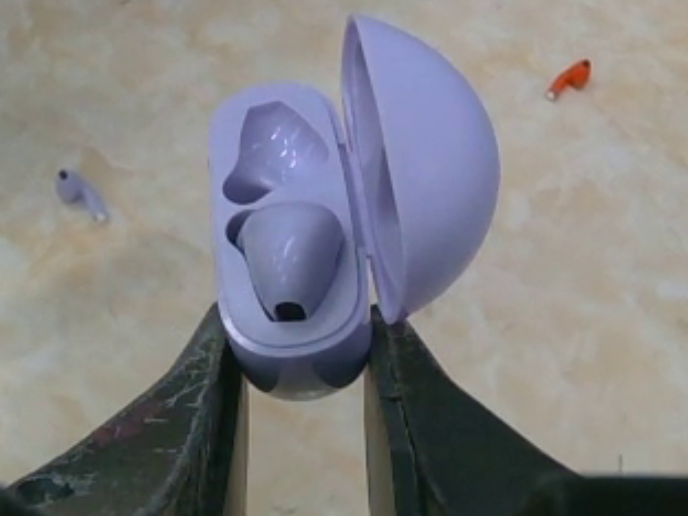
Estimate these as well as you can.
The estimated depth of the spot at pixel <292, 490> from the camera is 0.354 m.
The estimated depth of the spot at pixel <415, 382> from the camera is 0.108 m.
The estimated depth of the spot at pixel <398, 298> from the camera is 0.110 m.
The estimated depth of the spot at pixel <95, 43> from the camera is 0.484 m.
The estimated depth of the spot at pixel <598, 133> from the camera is 0.480 m.
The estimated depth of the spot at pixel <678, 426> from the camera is 0.384 m.
